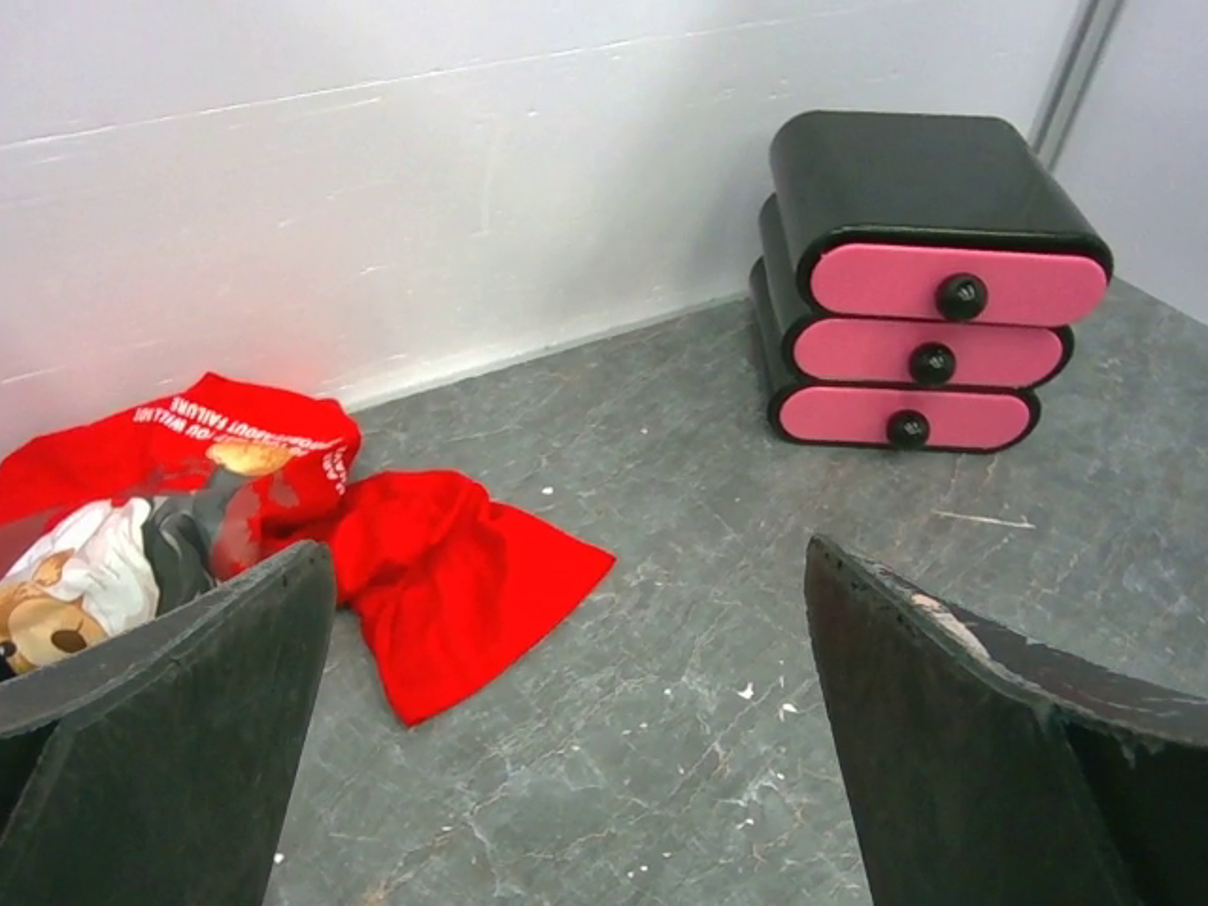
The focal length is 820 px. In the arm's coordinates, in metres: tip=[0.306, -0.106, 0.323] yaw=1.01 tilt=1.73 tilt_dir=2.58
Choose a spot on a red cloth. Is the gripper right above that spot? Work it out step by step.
Red cloth: pixel (567, 555)
Spot straight below the gripper: below the image
Error right in the image ≈ -0.012 m
Error up in the image ≈ 0.265 m
Image right, in the arm's axes = (cos(yaw), sin(yaw)) = (cos(1.01), sin(1.01)) = (0.532, 0.847)
Image up, in the arm's axes = (-sin(yaw), cos(yaw)) = (-0.847, 0.532)
Move = error right × image right + error up × image up = -0.012 × (0.532, 0.847) + 0.265 × (-0.847, 0.532) = (-0.231, 0.131) m
Target = tip + move = (0.306, -0.106) + (-0.231, 0.131) = (0.075, 0.025) m
Distance to move = √((-0.231)² + 0.131²) = 0.266 m
Lined up (within 0.02 m)? 0.266 ≥ 0.02, so no
